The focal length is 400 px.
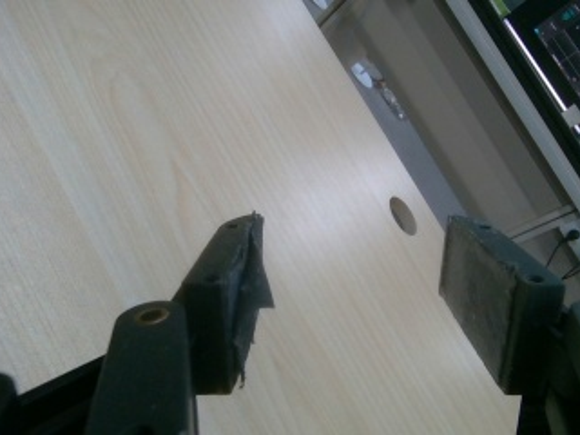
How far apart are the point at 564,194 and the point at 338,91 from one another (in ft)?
2.29

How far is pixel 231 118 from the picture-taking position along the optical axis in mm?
318

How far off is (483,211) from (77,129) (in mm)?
976

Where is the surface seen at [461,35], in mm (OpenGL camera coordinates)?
(413, 440, -919)

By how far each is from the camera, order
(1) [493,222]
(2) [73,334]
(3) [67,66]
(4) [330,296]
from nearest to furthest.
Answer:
(2) [73,334]
(3) [67,66]
(4) [330,296]
(1) [493,222]

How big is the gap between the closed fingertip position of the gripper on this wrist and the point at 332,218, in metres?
0.24

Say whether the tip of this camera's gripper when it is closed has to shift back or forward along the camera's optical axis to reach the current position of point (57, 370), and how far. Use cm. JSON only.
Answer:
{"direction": "forward", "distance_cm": 5.4}

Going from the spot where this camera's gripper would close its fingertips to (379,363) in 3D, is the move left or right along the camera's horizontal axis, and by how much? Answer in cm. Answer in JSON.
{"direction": "right", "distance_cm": 5.4}

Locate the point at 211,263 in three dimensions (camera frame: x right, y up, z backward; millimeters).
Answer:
(-15, -9, -79)

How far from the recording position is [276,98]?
1.236ft

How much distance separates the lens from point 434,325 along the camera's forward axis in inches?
15.37

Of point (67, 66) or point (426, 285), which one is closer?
point (67, 66)

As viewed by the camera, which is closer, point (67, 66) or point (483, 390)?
point (67, 66)

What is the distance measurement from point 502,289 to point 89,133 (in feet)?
0.73

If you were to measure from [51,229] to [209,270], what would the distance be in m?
0.15

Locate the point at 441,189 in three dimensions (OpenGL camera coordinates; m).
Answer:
(0.396, 0.073, -1.003)

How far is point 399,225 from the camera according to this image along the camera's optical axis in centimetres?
43.8

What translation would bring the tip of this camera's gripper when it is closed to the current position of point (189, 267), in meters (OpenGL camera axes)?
(-0.073, -0.022, -0.118)

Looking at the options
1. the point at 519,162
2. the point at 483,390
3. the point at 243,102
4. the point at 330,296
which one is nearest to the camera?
the point at 330,296

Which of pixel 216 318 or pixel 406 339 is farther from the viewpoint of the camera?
pixel 406 339

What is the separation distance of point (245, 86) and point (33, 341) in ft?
0.85

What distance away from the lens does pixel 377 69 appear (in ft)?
3.46

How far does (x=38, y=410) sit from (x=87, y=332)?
13.2cm

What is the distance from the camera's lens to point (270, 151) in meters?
0.33

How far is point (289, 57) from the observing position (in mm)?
438

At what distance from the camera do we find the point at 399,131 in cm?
103.5

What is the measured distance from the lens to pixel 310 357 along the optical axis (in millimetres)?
260
